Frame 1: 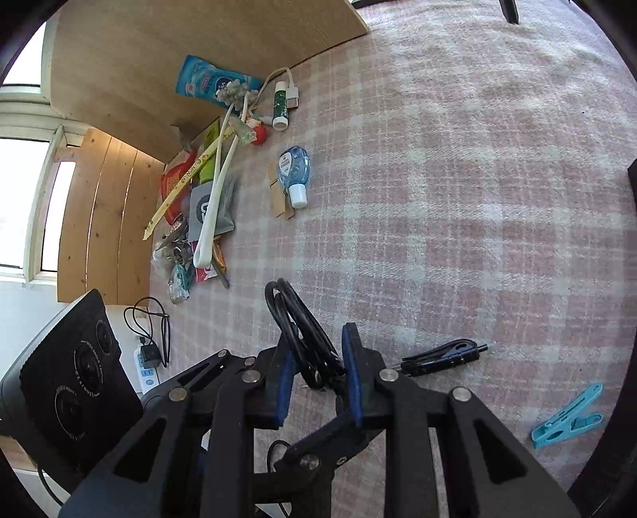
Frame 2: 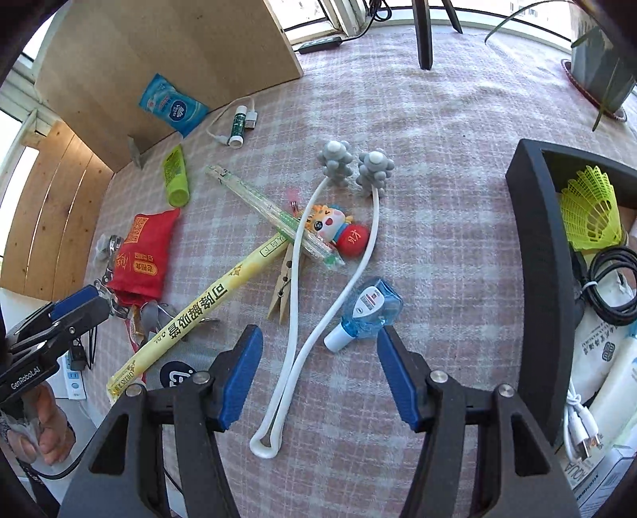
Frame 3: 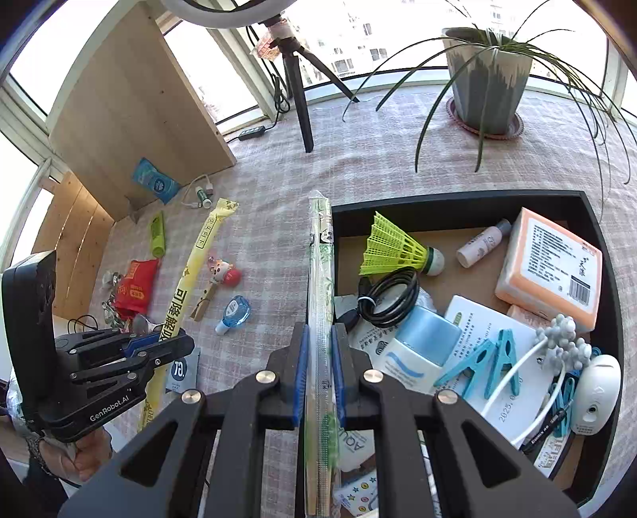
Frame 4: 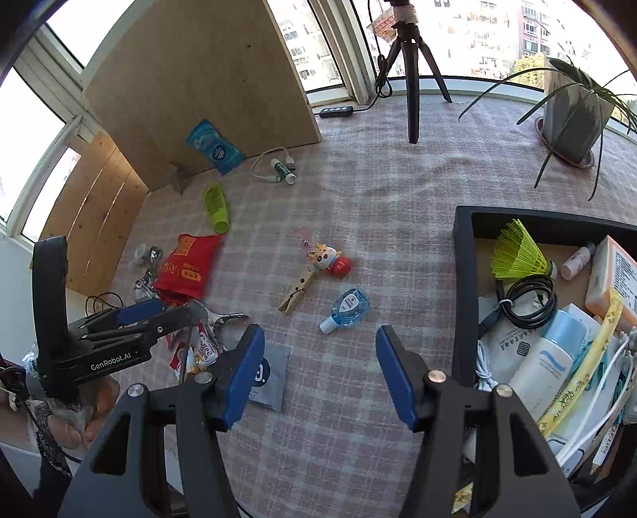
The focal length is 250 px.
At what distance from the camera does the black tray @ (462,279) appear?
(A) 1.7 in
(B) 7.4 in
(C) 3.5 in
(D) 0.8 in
(B) 7.4 in
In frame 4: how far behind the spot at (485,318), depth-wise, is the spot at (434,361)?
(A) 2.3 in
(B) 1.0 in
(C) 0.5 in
(B) 1.0 in
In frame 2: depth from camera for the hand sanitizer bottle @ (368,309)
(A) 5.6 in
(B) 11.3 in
(A) 5.6 in
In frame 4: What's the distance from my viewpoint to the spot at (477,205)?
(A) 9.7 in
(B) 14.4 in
(A) 9.7 in
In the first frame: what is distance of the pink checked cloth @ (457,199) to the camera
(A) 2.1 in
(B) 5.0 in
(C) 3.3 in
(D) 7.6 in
(B) 5.0 in
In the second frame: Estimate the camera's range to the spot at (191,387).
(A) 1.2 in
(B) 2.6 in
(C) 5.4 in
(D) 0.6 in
(B) 2.6 in
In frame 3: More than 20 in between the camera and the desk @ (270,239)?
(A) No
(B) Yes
(A) No
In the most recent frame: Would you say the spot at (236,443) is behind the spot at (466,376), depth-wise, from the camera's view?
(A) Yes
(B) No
(A) Yes
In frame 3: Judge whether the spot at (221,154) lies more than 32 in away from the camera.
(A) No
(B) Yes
(A) No
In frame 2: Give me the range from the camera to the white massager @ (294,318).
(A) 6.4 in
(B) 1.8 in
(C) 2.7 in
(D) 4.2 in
(A) 6.4 in
